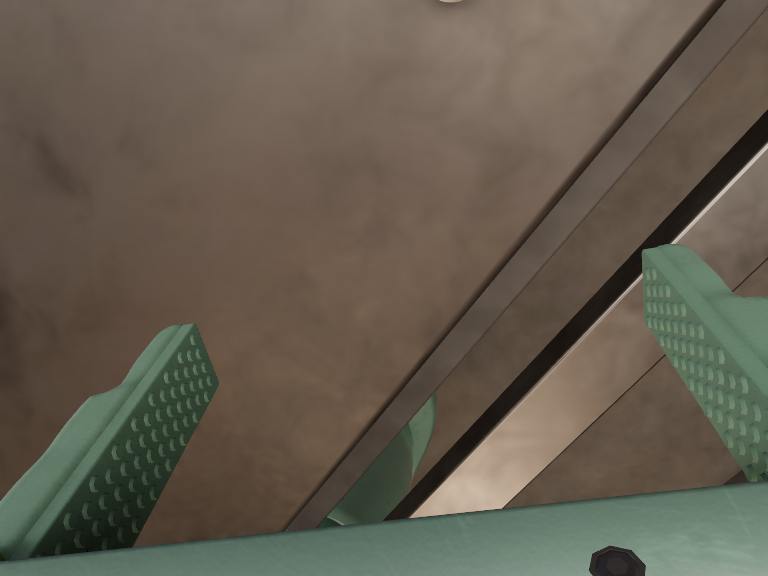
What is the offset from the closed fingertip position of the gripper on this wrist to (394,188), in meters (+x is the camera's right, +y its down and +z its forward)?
(-0.001, -0.070, 0.219)

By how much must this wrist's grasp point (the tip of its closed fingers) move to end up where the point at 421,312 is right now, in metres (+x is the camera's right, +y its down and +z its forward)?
(0.018, 0.008, 0.256)

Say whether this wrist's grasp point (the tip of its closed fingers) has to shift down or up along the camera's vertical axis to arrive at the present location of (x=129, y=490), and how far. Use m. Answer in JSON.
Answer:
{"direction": "down", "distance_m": 0.031}

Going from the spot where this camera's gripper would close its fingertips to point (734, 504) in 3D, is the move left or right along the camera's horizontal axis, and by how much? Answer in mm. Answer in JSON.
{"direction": "right", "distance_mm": 26}

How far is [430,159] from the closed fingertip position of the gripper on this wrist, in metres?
0.23

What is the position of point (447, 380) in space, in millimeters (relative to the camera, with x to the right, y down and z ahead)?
(141, 205, 1334)

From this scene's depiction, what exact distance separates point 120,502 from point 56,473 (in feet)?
0.04

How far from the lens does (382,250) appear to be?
0.39 m

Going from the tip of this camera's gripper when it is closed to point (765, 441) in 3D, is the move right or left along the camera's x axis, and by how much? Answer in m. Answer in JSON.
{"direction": "right", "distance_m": 0.049}

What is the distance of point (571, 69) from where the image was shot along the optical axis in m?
0.33

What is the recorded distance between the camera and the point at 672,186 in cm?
111.0

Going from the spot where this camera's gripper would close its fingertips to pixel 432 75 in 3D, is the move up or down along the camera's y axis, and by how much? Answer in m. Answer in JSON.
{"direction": "up", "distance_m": 0.129}

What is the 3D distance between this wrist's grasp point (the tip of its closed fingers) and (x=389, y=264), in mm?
243

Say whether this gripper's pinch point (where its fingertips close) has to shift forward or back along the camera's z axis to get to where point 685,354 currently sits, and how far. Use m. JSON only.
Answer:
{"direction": "back", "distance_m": 0.032}

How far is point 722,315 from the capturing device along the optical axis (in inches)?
4.24

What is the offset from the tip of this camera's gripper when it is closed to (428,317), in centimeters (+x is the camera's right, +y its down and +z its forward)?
(2.3, 1.2, 25.8)

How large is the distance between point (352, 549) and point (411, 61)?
316mm

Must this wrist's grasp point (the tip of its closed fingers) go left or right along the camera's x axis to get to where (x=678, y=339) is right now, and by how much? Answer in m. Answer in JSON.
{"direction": "right", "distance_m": 0.053}

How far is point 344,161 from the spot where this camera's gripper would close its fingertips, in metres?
0.23

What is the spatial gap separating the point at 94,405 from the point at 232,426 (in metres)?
0.35
